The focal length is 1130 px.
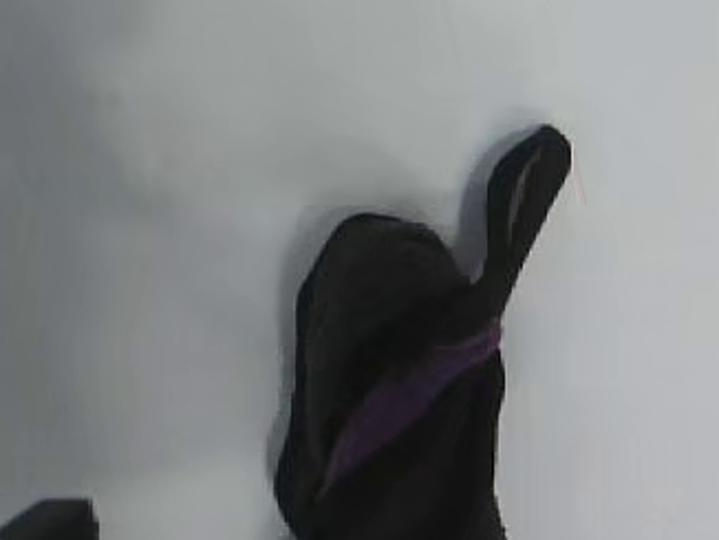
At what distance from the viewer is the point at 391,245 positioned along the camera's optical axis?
0.777 ft

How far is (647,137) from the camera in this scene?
0.838 feet

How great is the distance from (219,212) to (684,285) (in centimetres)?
11.2

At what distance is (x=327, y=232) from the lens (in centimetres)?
27.1

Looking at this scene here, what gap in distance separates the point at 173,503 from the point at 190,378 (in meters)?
0.031

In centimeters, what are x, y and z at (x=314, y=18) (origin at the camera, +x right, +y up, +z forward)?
(-1.1, 6.0, 27.1)

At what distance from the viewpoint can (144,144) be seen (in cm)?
28.0

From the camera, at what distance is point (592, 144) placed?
0.258 metres

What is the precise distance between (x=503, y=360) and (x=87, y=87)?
0.397 feet

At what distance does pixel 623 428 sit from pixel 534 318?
33 millimetres

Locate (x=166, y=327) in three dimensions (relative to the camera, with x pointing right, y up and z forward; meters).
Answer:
(-0.047, -0.014, 0.280)

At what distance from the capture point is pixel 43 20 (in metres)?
0.284

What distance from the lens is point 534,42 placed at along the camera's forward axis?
260 mm

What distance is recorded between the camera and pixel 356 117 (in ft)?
0.883

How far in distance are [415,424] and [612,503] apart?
5.9cm

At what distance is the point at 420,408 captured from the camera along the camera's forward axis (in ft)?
0.754

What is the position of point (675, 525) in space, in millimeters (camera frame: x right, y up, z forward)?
(72, -59, 255)

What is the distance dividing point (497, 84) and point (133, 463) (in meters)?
0.128
